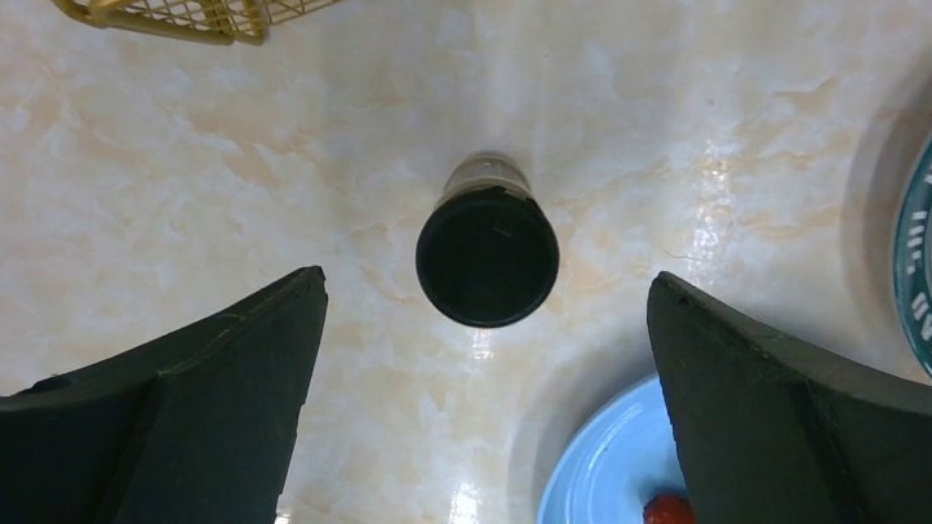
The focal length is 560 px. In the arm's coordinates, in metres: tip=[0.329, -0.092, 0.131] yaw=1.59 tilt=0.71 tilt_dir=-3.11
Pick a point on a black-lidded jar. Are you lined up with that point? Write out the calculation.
Black-lidded jar: pixel (488, 245)
Where the gripper would land if lowered straight down: (480, 278)
Error right in the image ≈ 0.002 m
Error up in the image ≈ 0.009 m
Image right, in the arm's axes = (cos(yaw), sin(yaw)) = (cos(1.59), sin(1.59)) = (-0.019, 1.000)
Image up, in the arm's axes = (-sin(yaw), cos(yaw)) = (-1.000, -0.019)
Move = error right × image right + error up × image up = 0.002 × (-0.019, 1.000) + 0.009 × (-1.000, -0.019) = (-0.009, 0.002) m
New position = tip + move = (0.329, -0.092) + (-0.009, 0.002) = (0.320, -0.090) m
Length of the move = √((-0.009)² + 0.002²) = 0.009 m
Lined up (within 0.02 m)? 0.009 < 0.02, so yes
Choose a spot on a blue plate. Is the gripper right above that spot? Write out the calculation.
Blue plate: pixel (617, 469)
Where the gripper would land if lowered straight down: (480, 278)
Error right in the image ≈ 0.068 m
Error up in the image ≈ -0.128 m
Image right, in the arm's axes = (cos(yaw), sin(yaw)) = (cos(1.59), sin(1.59)) = (-0.019, 1.000)
Image up, in the arm's axes = (-sin(yaw), cos(yaw)) = (-1.000, -0.019)
Move = error right × image right + error up × image up = 0.068 × (-0.019, 1.000) + (-0.128) × (-1.000, -0.019) = (0.127, 0.070) m
New position = tip + move = (0.329, -0.092) + (0.127, 0.070) = (0.456, -0.022) m
Length of the move = √(0.127² + 0.070²) = 0.145 m
Lined up (within 0.02 m)? 0.145 ≥ 0.02, so no
